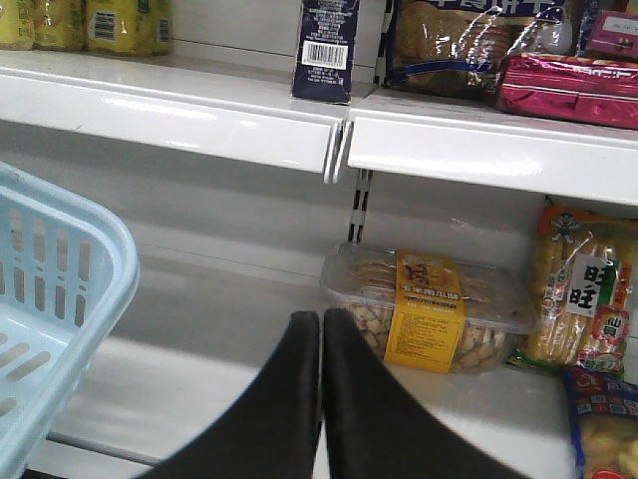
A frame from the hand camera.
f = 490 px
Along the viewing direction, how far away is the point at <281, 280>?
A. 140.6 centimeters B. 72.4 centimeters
B

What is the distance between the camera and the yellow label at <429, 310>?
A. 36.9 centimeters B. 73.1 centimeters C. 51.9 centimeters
C

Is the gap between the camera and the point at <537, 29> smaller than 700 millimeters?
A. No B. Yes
B

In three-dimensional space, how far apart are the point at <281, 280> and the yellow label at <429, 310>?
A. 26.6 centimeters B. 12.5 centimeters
A

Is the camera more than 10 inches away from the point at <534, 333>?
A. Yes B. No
A

